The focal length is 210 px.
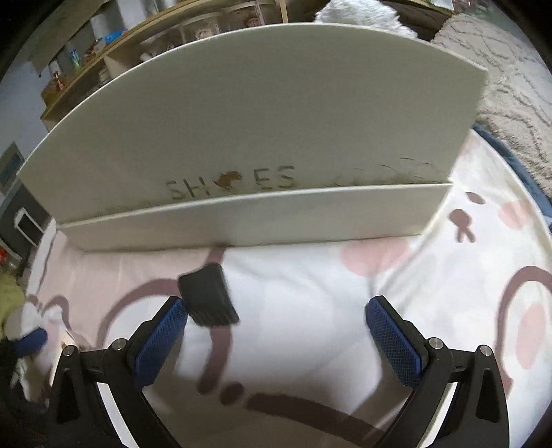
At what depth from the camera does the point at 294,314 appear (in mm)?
105

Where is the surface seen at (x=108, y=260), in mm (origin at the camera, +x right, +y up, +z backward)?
(-149, -21, -143)

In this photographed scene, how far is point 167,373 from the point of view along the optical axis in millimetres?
90

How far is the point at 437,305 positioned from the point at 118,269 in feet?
0.739

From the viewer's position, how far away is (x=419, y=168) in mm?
70

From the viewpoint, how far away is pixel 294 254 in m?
0.125

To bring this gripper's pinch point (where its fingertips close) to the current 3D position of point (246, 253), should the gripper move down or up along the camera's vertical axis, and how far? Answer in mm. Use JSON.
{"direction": "up", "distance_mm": 27}

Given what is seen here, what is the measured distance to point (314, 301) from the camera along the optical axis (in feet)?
0.353

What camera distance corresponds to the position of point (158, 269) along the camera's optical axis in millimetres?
131

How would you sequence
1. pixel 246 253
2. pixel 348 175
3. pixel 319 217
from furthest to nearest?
1. pixel 246 253
2. pixel 319 217
3. pixel 348 175

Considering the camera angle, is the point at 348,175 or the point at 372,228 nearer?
the point at 348,175

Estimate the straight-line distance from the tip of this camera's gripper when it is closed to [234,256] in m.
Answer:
0.037

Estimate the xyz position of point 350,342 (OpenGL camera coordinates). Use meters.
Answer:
(0.036, -0.052, -0.092)

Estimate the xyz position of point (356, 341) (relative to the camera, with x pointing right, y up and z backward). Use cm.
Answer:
(3.9, -5.2, -9.2)

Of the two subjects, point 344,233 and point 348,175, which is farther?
point 344,233

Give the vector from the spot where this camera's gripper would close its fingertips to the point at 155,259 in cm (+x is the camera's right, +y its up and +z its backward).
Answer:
(-9.0, 2.0, -0.7)

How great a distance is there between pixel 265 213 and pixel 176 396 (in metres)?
0.111

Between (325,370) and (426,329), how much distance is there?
5.9 cm

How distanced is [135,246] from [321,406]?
15.9cm

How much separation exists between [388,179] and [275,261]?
0.077 metres

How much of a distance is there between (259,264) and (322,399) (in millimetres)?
83

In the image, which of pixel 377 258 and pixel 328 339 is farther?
pixel 377 258

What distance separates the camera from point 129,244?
0.432 ft

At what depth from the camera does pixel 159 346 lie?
75 mm

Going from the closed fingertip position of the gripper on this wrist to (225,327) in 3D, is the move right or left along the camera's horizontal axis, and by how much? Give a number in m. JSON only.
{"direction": "left", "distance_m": 0.030}

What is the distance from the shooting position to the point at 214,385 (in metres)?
0.086

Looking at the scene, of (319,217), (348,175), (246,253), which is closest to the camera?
(348,175)
